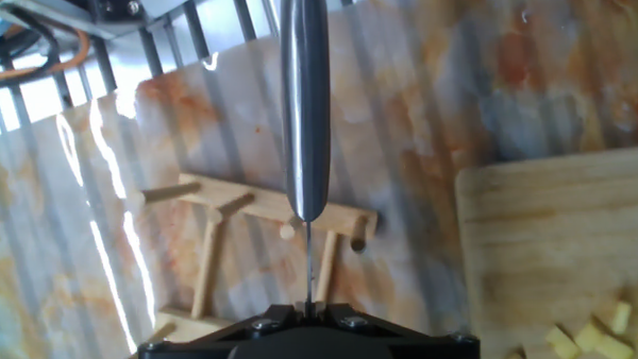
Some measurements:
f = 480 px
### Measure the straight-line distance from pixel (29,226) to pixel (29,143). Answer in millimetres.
around 69 mm

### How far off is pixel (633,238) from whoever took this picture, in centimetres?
around 34.4 cm

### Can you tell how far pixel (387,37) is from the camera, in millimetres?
around 367 mm

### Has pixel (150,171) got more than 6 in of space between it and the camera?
yes

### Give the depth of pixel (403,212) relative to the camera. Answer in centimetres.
around 37.4 cm

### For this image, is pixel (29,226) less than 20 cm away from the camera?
no

